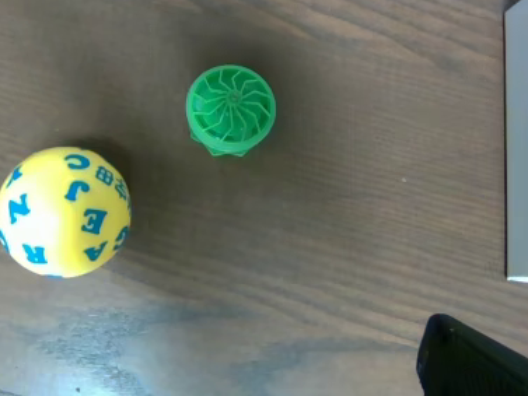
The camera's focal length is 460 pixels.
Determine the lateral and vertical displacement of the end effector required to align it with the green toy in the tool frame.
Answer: Right: 18 millimetres, then up: 1 millimetre.
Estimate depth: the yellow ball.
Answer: Approximately 204 millimetres.
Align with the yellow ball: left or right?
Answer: Left.
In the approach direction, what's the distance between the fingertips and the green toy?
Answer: Approximately 182 millimetres.
